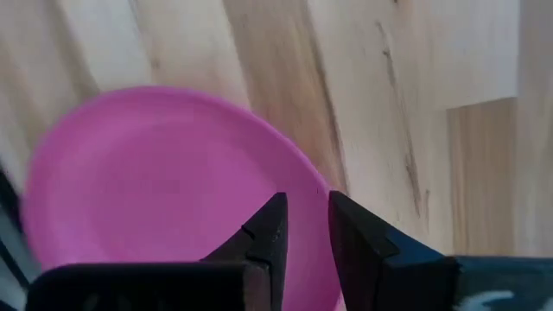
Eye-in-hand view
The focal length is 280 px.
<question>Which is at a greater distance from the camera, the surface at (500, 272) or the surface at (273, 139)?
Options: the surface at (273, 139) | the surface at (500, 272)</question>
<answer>the surface at (273, 139)</answer>
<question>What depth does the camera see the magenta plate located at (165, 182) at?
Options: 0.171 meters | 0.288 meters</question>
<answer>0.171 meters</answer>
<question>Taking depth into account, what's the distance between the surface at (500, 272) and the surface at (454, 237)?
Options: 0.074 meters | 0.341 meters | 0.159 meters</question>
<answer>0.159 meters</answer>
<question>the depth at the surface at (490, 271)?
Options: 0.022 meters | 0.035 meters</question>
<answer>0.035 meters</answer>
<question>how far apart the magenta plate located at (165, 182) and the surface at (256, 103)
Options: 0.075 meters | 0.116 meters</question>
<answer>0.075 meters</answer>
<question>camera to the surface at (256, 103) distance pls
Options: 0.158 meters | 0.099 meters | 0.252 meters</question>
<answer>0.158 meters</answer>
